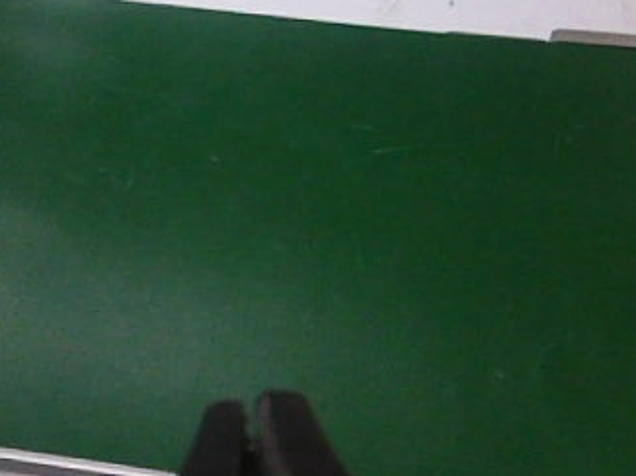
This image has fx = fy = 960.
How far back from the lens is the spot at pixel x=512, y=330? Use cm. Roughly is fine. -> The depth is 28 centimetres.
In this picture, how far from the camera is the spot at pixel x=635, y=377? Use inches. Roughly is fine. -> The camera is 11 inches from the spot at pixel x=635, y=377.
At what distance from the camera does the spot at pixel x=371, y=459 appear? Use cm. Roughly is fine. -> Around 26 centimetres.
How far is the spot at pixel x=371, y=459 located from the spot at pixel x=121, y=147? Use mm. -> 121 millimetres
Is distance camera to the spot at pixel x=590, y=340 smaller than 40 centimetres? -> yes
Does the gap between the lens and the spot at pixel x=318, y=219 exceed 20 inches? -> no
